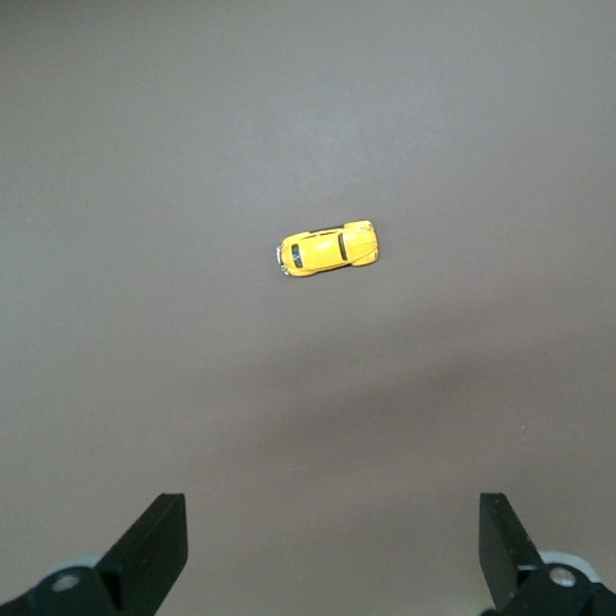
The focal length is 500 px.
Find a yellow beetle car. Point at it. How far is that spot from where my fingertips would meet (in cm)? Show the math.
Where the fingertips would meet: pixel (334, 501), depth ≈ 16.4 cm
Yellow beetle car: pixel (308, 253), depth ≈ 52.9 cm
Ahead = object depth − fingertip depth = 52.9 − 16.4 = 36.5 cm
Right of the fingertips ≈ -5.0 cm
Down from the fingertips ≈ -12.6 cm
Straight-line distance = √(ahead² + right² + down²) = √(36.5² + (-5.0)² + (-12.6)²) = 38.9 cm
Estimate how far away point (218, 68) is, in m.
0.52
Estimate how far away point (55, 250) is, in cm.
55.4
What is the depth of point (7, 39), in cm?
51.3
